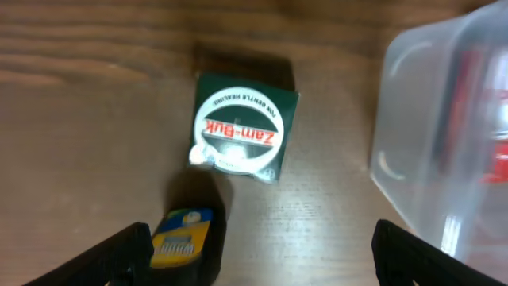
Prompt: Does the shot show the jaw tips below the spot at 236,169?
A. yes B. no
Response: A

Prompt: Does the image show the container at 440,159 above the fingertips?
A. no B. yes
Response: B

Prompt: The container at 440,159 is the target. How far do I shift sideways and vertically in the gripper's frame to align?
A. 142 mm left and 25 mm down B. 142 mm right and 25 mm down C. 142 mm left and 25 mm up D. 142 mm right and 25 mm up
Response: B

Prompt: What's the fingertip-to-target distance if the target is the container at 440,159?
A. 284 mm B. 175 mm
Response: B

